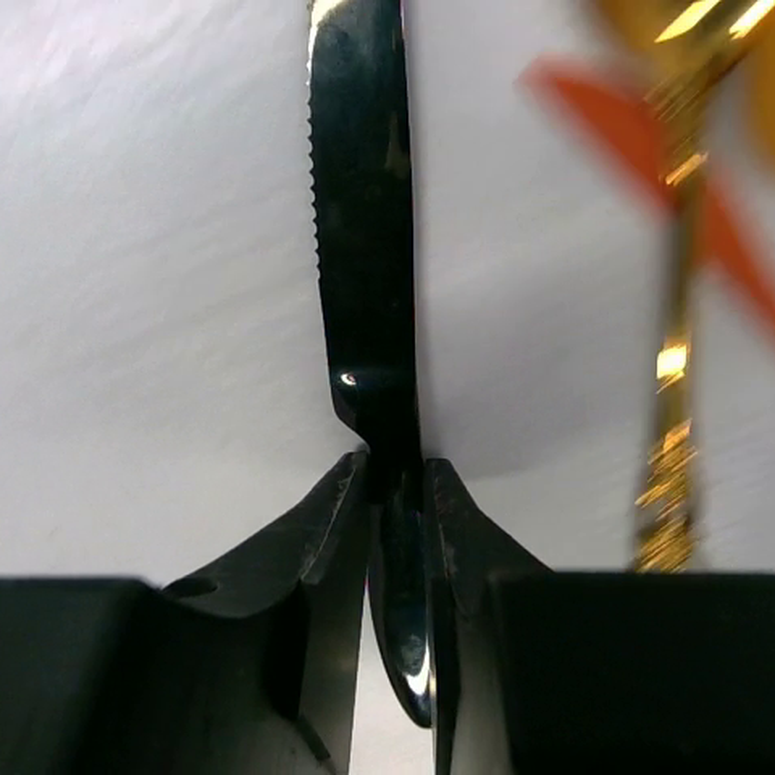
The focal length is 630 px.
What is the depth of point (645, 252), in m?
0.124
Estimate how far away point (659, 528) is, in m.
0.152
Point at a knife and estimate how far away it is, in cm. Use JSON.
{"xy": [357, 52], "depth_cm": 10.7}
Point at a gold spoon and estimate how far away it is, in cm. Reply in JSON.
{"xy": [691, 41], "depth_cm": 9.7}
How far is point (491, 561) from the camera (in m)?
0.084
